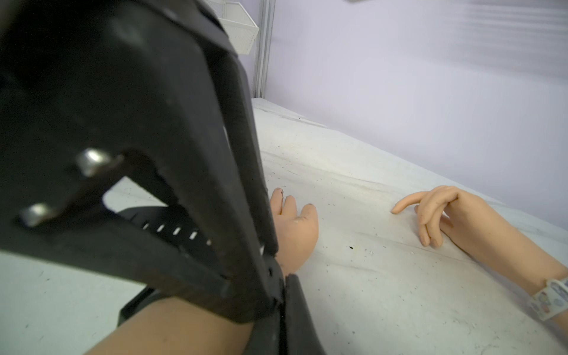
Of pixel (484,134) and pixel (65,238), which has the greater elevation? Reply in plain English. It's pixel (65,238).
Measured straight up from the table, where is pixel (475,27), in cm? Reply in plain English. It's 24.7 cm up.
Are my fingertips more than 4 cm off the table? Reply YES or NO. YES
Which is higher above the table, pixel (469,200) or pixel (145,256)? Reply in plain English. It's pixel (145,256).
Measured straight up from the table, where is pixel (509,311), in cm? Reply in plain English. Its height is 0.0 cm.
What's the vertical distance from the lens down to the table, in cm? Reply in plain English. The camera is at 17.4 cm.
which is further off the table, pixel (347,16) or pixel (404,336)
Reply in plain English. Pixel (347,16) is higher.
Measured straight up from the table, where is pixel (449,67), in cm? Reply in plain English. It's 18.4 cm up.
